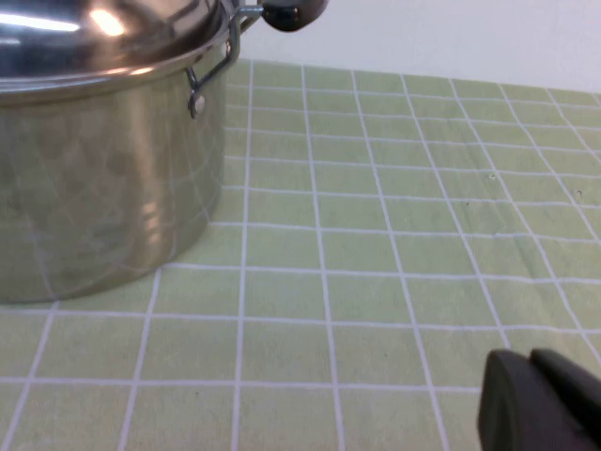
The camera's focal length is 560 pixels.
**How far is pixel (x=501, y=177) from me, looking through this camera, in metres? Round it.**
0.46 m

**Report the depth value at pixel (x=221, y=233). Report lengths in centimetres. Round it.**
38 cm

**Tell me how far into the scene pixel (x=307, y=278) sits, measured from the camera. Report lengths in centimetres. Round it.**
35 cm

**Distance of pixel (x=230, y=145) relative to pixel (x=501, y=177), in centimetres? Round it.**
22 cm

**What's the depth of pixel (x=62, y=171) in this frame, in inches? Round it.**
10 in

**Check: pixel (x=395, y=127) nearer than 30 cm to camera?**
No

